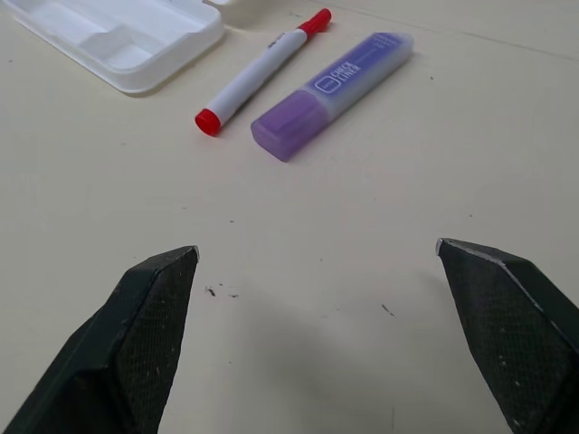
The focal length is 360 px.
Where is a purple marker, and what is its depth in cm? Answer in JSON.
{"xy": [284, 130], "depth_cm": 18.2}
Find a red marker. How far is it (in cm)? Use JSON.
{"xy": [220, 110], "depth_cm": 19.6}
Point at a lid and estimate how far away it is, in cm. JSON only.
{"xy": [133, 42], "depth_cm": 24.5}
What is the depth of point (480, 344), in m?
0.08
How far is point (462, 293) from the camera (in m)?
0.09
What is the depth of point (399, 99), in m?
0.20
